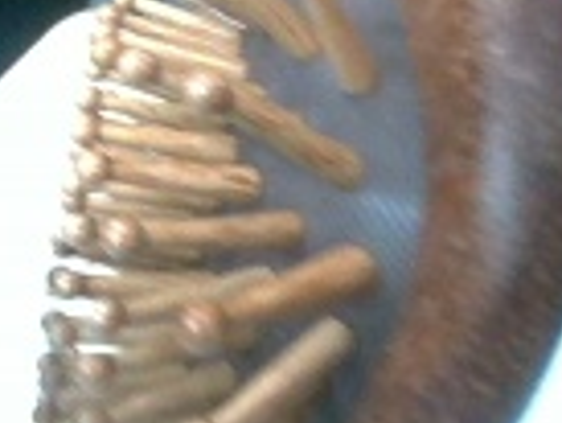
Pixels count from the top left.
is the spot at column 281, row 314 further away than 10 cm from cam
No.
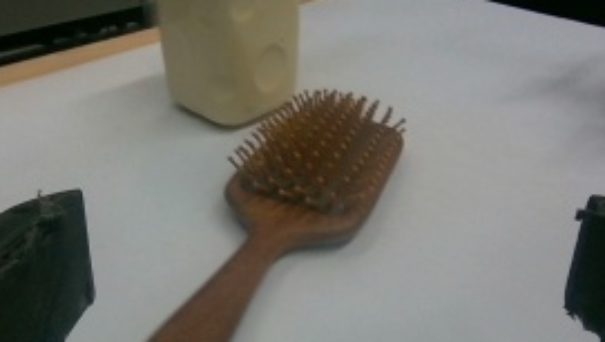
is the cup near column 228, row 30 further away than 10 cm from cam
Yes.
